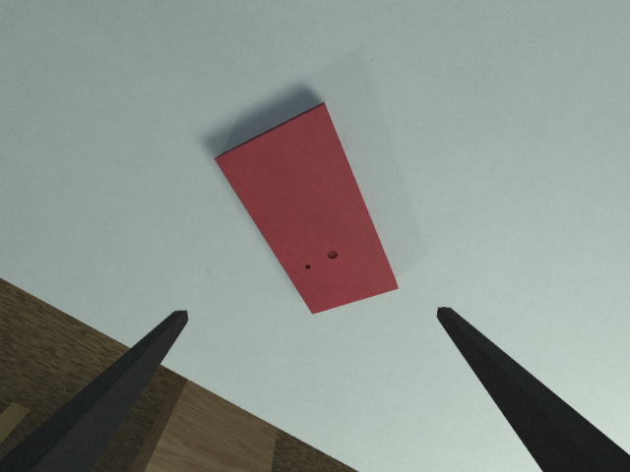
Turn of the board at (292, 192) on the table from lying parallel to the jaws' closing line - 65°
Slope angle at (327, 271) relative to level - 0°
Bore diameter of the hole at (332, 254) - 0.4in
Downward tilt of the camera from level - 60°
